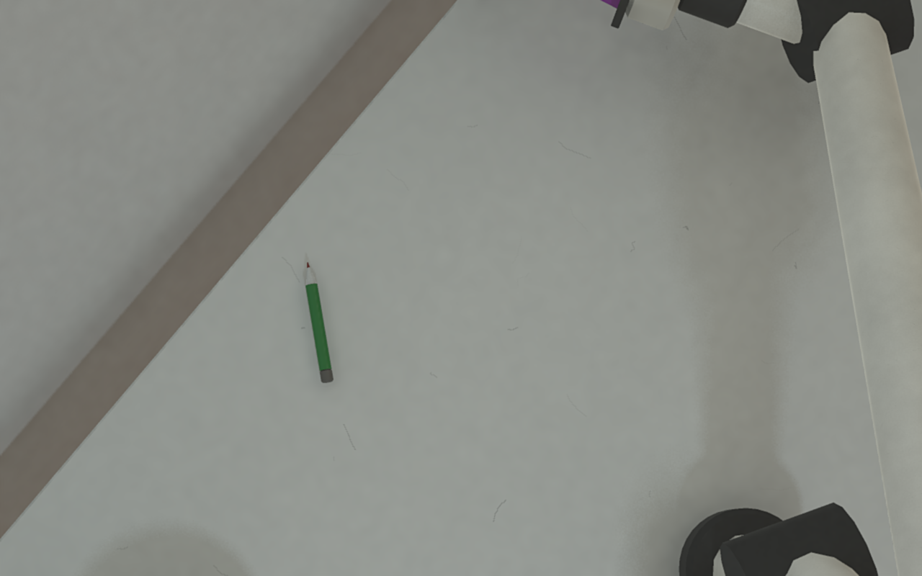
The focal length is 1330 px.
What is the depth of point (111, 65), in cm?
70.6
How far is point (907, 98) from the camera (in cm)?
99.3
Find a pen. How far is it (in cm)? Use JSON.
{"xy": [318, 327], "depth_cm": 94.6}
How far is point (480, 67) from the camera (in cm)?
99.4
